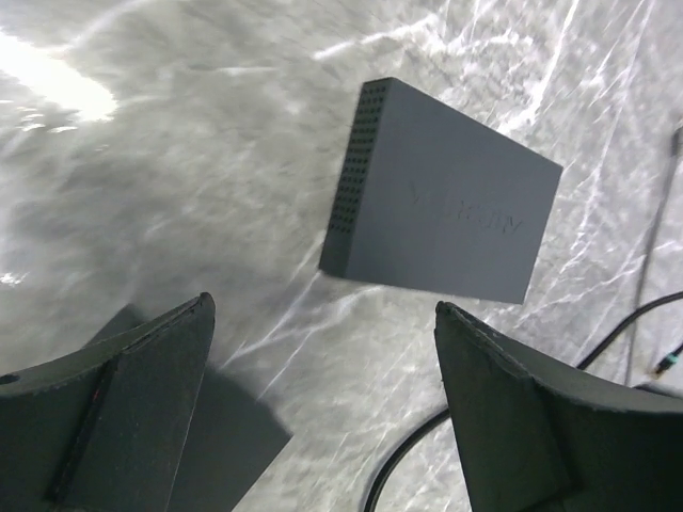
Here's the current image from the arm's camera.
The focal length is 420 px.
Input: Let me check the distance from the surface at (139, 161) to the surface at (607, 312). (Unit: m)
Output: The 3D distance between the surface at (139, 161) and the surface at (607, 312) comes to 0.453 m.
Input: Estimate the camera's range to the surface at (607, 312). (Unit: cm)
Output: The distance between the lens and the surface at (607, 312) is 42.9 cm.
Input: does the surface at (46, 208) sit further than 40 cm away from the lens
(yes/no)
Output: no
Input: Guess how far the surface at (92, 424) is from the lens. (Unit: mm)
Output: The camera is separated from the surface at (92, 424) by 77 mm.
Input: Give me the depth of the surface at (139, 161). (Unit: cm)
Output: Looking through the camera, the surface at (139, 161) is about 16.7 cm away.
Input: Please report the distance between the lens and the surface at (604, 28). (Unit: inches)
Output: The surface at (604, 28) sits 12.6 in from the camera.
